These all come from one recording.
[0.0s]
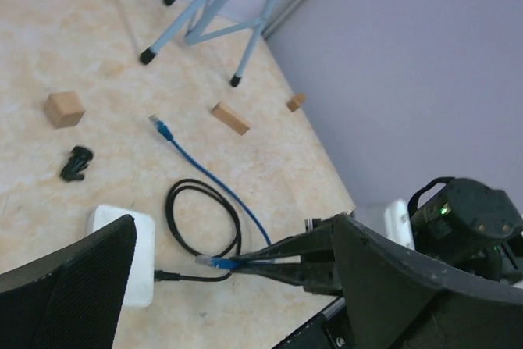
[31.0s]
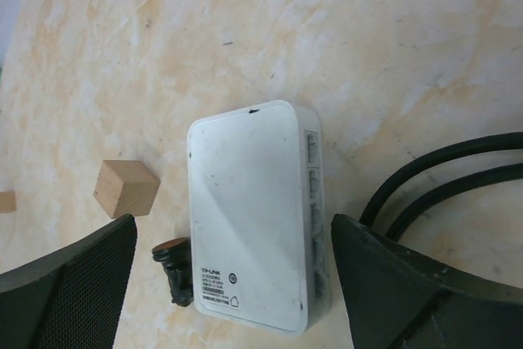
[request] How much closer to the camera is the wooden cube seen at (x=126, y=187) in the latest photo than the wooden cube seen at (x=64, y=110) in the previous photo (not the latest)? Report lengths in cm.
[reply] 16.1
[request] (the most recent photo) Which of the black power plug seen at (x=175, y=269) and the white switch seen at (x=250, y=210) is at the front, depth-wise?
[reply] white switch
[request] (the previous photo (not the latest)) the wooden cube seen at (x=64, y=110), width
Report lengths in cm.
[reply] 4.0
